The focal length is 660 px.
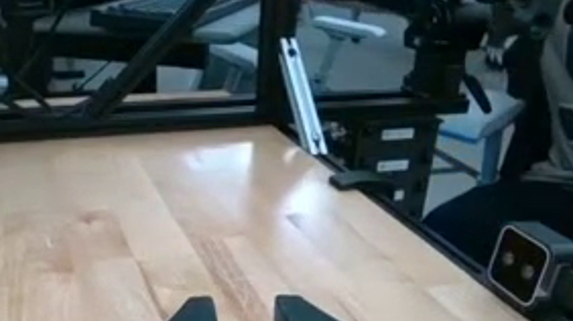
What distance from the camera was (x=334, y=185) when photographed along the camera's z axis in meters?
0.67

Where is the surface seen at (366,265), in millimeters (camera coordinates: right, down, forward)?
(59, 80, 514)

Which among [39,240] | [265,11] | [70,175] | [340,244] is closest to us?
[39,240]

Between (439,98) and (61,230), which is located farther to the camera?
(439,98)

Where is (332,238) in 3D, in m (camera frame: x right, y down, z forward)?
(0.035, 0.065, 0.552)

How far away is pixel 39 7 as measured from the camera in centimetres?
54.5

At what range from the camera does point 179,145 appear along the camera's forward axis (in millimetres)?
747

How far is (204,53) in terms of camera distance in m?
1.18

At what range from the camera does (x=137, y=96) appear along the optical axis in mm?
868

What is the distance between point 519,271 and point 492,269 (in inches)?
0.95

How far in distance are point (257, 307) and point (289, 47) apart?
44.8 centimetres

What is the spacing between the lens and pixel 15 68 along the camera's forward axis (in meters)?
0.78

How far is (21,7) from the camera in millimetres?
539

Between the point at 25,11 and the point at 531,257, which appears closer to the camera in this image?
the point at 531,257

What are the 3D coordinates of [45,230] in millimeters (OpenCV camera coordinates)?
(-199, 58, 520)

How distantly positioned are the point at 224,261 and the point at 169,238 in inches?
2.16

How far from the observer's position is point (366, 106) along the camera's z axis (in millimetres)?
910

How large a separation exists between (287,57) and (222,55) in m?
0.38

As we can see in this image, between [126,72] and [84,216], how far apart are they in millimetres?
275

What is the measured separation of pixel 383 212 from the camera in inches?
24.05

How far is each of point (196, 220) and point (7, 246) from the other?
16.0cm

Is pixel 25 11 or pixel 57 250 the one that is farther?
pixel 25 11

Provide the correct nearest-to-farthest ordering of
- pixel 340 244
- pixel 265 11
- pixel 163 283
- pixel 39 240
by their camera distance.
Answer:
1. pixel 163 283
2. pixel 39 240
3. pixel 340 244
4. pixel 265 11
